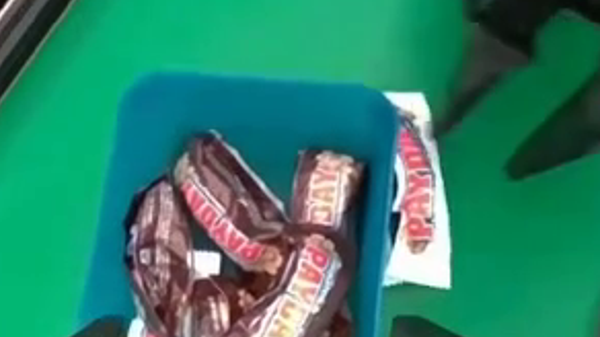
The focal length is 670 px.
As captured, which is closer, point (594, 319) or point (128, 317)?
point (128, 317)

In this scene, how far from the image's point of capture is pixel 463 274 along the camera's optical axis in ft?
1.15

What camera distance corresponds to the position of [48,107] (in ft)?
1.25

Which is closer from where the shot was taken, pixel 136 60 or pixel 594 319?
pixel 594 319

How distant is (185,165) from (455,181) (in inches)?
5.51

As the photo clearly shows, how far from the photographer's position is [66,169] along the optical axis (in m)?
0.37

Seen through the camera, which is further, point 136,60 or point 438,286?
point 136,60

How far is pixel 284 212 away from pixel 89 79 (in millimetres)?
145

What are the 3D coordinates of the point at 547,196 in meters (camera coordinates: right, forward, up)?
(0.122, 0.364, -0.015)

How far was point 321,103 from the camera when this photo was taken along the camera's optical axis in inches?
12.55

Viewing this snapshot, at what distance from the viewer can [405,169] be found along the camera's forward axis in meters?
0.34

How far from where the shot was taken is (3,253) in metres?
0.35

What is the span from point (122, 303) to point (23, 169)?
4.76 inches

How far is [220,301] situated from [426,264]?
0.10 metres

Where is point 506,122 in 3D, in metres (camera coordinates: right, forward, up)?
(0.105, 0.378, 0.023)

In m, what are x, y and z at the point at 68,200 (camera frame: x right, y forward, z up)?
(-0.130, 0.360, -0.017)

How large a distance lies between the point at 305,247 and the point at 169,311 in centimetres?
6.8

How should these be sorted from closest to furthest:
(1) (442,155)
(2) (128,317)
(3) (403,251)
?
(2) (128,317) → (3) (403,251) → (1) (442,155)

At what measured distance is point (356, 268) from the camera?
0.32 m

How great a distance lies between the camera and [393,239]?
13.07 inches

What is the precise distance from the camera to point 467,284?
1.140ft

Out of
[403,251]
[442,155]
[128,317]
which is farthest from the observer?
[442,155]

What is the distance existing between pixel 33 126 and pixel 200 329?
0.546ft
